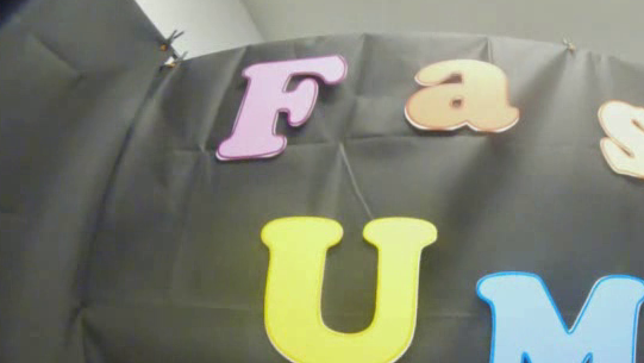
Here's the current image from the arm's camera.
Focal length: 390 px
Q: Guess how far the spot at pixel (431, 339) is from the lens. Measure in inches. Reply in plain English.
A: It's about 23.9 inches away.
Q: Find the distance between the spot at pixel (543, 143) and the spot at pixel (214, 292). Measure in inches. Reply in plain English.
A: The distance is about 31.7 inches.
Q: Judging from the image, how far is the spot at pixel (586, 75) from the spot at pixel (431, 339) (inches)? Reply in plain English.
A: Around 34.8 inches.
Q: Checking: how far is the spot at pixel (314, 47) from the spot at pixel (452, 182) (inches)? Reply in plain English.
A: roughly 25.0 inches
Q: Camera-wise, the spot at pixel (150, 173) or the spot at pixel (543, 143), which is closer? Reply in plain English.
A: Going with the spot at pixel (543, 143).
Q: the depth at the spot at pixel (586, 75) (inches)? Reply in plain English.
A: The depth is 33.0 inches.
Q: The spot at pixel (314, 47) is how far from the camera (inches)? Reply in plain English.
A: It's about 42.2 inches away.
